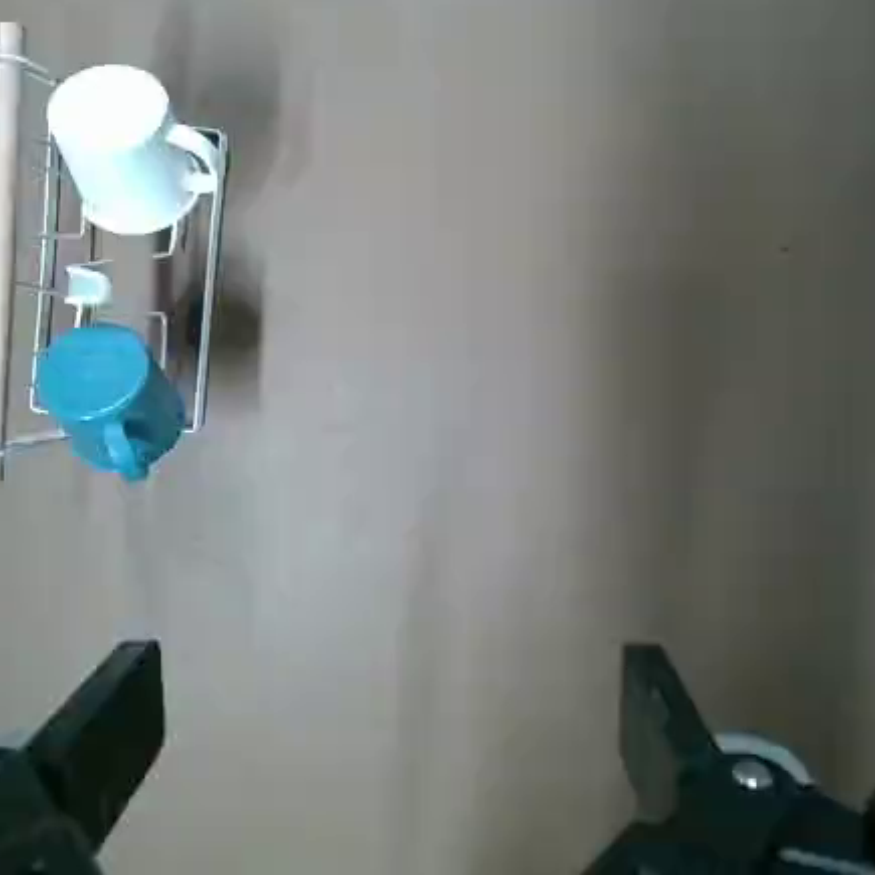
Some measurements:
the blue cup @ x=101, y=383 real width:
2.5 inches
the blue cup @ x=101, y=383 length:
3.7 inches
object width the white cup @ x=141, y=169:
2.6 inches
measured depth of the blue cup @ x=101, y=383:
17.6 inches
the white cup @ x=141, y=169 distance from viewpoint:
17.2 inches
